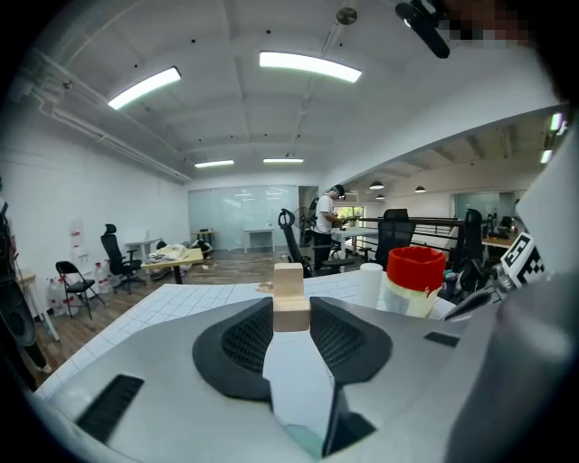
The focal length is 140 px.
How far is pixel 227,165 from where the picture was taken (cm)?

454 cm

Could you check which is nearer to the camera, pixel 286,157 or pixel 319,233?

pixel 319,233

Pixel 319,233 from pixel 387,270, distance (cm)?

177 cm

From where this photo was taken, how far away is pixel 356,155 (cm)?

312 cm

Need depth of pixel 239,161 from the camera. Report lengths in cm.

459 cm

